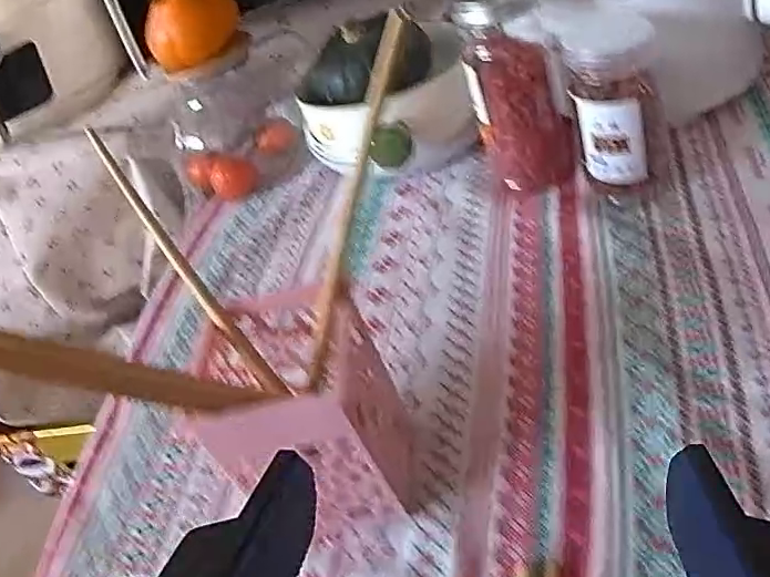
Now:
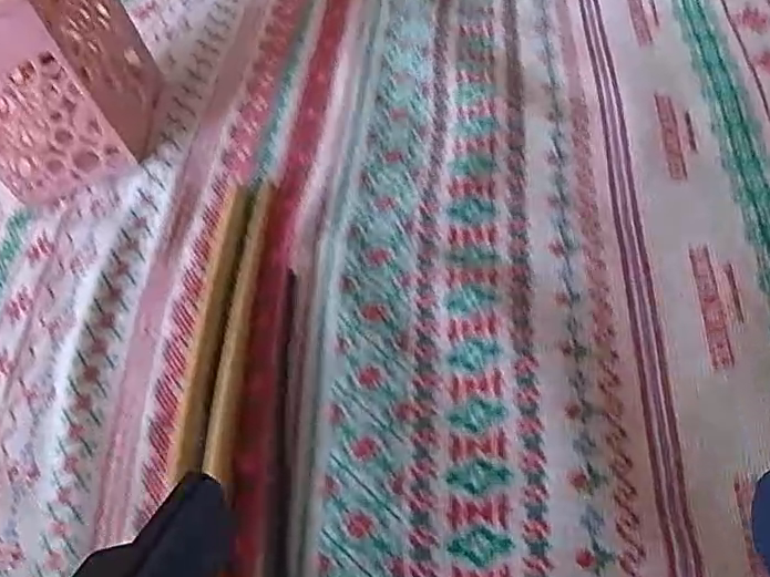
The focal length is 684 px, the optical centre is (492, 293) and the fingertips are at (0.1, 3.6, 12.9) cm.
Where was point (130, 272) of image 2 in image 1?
out of view
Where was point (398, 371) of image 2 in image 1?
out of view
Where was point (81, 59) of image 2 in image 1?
[366, 431]
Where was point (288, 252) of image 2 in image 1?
out of view
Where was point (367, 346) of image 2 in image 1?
out of view
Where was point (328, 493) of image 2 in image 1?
out of view
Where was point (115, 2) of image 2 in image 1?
[377, 362]
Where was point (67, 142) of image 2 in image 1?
[345, 500]
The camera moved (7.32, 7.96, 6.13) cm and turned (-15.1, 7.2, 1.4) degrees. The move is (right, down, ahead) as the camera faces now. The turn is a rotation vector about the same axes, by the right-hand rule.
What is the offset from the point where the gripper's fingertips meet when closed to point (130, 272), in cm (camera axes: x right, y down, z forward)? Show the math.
In image 1: out of view, so can't triangulate
Depth ~ 22.9 cm
Right of the camera ~ -13.5 cm
Down from the camera ~ -0.7 cm
Offset = (right, down, depth) - fingertips = (-13.5, -0.7, 22.9) - (0.1, 3.6, 12.9) = (-13.6, -4.3, 10.0) cm
Between the fingers? no
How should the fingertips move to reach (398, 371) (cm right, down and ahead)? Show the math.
In image 1: out of view, so can't triangulate
Depth ~ 18.9 cm
Right of the camera = (x - centre x) * depth / focal length = (398 - 492) * 18.9 / 684 = -2.6 cm
Down from the camera = (y - centre y) * depth / focal length = (371 - 293) * 18.9 / 684 = 2.2 cm
Offset = (right, down, depth) - fingertips = (-2.6, 2.2, 18.9) - (0.1, 3.6, 12.9) = (-2.7, -1.4, 6.0) cm
Between the fingers? no
